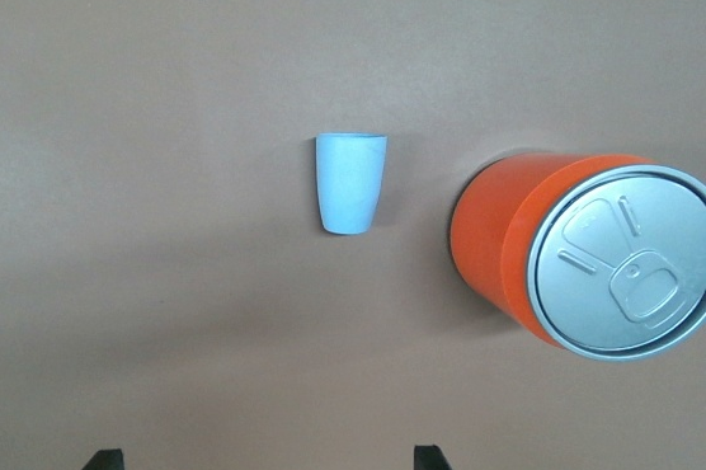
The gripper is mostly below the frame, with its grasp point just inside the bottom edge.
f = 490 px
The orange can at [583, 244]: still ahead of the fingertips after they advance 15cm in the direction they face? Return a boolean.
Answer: true
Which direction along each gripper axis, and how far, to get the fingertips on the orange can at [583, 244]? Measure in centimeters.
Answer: right: 24.0cm, up: 5.7cm, forward: 23.6cm
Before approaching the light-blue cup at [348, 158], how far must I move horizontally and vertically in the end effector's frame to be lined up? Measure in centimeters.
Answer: right: 6.2cm, up: 14.0cm
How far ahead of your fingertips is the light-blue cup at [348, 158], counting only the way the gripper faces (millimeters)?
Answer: 363mm
